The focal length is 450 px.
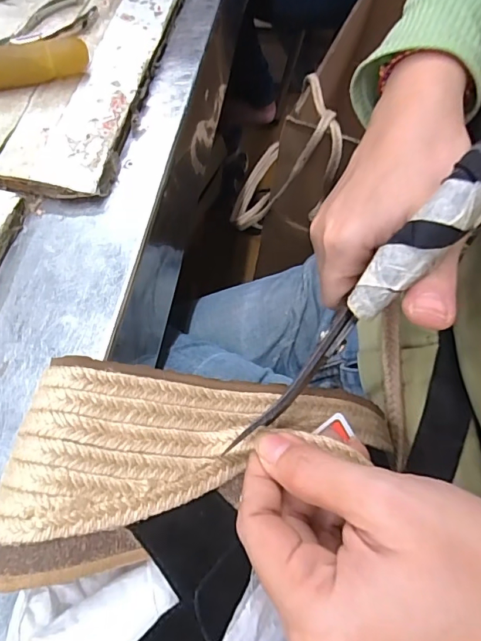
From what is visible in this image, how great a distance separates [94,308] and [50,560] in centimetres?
13.1

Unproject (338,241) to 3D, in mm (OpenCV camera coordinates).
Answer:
(47, -43, 235)

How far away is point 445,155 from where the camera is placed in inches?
8.60

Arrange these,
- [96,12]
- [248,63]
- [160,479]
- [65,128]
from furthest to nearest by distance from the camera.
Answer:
1. [248,63]
2. [96,12]
3. [65,128]
4. [160,479]

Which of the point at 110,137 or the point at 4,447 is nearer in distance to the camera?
the point at 4,447

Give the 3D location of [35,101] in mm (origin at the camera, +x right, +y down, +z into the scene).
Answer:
(-152, -161, 289)

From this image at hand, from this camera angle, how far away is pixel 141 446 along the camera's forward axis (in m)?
0.190

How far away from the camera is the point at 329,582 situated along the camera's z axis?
15.5 centimetres

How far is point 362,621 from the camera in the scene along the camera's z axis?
5.74 inches

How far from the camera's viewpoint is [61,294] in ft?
0.833

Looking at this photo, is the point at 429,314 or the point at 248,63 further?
the point at 248,63

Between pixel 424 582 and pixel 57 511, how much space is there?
0.120 m

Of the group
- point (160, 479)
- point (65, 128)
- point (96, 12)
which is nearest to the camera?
point (160, 479)

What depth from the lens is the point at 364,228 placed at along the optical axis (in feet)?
0.744

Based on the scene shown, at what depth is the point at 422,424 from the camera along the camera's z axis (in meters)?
0.292

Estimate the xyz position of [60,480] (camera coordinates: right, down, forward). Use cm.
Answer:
(-7.0, 5.8, 16.9)

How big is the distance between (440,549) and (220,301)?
0.306 m

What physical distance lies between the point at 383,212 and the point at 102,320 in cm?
16.0

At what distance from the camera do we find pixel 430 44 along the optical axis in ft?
0.740

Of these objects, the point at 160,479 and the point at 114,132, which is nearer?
the point at 160,479

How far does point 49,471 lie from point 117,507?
30mm

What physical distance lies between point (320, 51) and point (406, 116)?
1161 mm

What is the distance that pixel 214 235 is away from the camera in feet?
3.568
